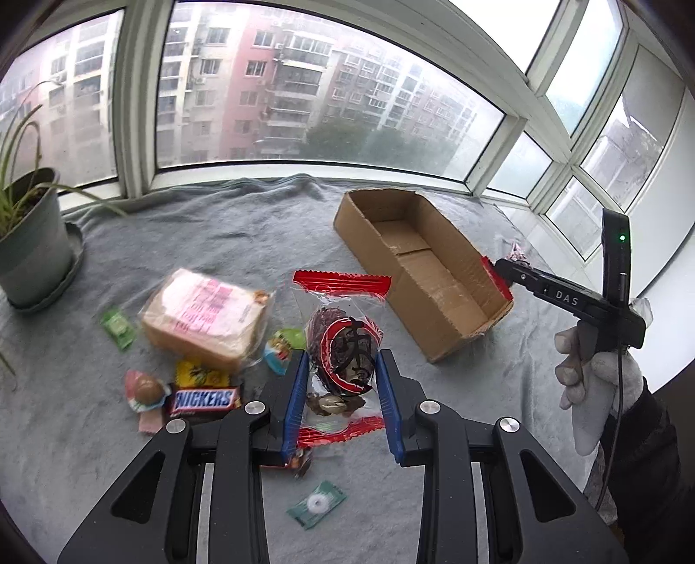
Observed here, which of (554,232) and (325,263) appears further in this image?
(554,232)

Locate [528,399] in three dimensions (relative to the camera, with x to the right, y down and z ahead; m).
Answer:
(0.271, 0.162, 0.296)

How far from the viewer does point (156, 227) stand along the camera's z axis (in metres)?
0.28

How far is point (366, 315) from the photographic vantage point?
0.13 meters

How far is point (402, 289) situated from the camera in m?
0.30

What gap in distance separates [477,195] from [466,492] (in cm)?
88.0

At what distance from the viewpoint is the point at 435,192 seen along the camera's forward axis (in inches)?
25.15

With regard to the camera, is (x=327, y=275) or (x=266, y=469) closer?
(x=327, y=275)

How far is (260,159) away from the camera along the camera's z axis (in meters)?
0.41

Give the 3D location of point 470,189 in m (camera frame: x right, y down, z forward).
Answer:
(0.404, -0.313, 0.739)

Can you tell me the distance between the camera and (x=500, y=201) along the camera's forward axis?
874 millimetres

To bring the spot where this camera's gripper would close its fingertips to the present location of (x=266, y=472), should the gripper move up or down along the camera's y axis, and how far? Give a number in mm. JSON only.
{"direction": "down", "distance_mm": 112}

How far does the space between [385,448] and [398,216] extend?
37.2 cm

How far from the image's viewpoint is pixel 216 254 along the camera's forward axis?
0.29 metres

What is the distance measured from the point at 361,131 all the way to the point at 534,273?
0.42m

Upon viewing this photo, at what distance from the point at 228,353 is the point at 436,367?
0.741 ft

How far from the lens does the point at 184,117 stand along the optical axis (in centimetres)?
28.3

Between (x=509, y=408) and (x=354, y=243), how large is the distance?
0.31 meters

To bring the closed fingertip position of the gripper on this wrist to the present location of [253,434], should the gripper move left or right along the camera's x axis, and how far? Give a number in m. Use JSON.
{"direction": "left", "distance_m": 0.026}

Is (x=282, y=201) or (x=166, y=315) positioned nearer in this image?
(x=166, y=315)

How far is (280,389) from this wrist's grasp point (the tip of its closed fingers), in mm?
50

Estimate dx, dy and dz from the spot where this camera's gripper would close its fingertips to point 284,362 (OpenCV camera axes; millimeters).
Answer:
(-50, 30, 92)

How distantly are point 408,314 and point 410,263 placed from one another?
11.6 cm

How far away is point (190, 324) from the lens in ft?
0.62

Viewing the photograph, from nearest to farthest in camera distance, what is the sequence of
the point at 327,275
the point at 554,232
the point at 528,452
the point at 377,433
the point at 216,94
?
the point at 528,452, the point at 327,275, the point at 377,433, the point at 216,94, the point at 554,232

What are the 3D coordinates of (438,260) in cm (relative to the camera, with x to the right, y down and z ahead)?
(16.1, -4.7, 42.6)

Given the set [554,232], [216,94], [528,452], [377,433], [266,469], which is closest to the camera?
[528,452]
